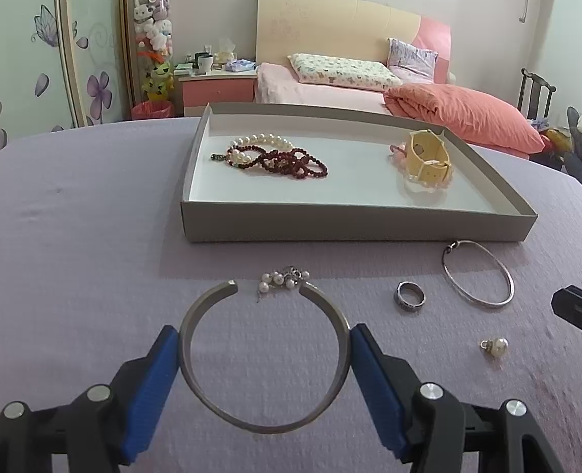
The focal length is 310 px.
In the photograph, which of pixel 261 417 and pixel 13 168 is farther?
pixel 13 168

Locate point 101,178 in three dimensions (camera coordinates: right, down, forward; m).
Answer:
(-0.186, -0.061, 0.267)

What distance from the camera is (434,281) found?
0.692 feet

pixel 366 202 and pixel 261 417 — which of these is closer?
pixel 261 417

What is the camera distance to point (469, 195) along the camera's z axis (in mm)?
315

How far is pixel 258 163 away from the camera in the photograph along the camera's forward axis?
0.30 m

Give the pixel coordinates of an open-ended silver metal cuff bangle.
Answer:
(264, 353)

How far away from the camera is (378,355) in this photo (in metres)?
0.09

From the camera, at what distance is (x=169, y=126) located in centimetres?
36.4

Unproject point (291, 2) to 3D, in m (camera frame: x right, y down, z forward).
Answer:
(0.037, -1.533, 1.638)

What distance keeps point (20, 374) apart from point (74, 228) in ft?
0.42

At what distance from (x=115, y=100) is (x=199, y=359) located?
199.3 centimetres

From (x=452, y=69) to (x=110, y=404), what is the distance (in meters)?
2.89

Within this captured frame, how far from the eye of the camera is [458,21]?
1826 mm

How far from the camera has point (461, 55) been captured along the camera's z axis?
6.659 feet

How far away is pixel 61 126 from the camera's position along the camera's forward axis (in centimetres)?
102.4

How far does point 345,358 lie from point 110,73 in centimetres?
200.3

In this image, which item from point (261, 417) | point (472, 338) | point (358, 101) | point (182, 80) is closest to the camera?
point (261, 417)
